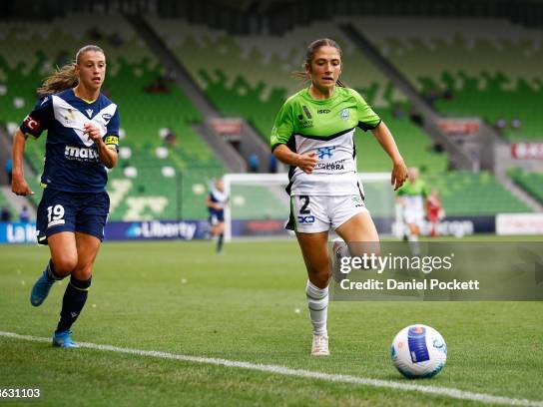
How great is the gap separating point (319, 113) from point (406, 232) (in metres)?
34.5

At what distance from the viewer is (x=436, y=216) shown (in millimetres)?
69620

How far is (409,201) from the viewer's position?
50.9 meters

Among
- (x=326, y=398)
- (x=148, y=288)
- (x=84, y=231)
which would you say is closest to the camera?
(x=326, y=398)

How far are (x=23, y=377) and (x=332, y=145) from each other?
3.87 m

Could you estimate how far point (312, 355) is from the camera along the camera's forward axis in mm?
16922

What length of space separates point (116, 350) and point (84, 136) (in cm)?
185

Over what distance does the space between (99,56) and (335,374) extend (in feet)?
13.5

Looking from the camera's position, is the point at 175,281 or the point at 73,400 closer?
the point at 73,400

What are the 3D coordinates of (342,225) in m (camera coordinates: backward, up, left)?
(-17.02, -0.19, -0.59)

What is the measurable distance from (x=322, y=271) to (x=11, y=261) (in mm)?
33667

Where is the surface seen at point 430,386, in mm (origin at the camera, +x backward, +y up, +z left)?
(-13390, -1198, -1041)

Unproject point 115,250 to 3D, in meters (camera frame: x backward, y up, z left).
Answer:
(-63.16, -1.46, 4.82)

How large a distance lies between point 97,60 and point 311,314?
2.82 metres

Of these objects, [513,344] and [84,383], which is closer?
[84,383]

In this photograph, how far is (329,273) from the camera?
17.4m

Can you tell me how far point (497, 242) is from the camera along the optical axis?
64.4 meters

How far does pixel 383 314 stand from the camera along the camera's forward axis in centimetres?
2509

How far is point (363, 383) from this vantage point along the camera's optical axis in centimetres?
1358

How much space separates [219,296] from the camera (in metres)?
30.6

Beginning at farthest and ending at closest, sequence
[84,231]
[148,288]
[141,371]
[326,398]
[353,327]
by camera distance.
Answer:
[148,288] → [353,327] → [84,231] → [141,371] → [326,398]

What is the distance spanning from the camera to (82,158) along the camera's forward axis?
1750cm

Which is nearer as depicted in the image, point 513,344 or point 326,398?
point 326,398
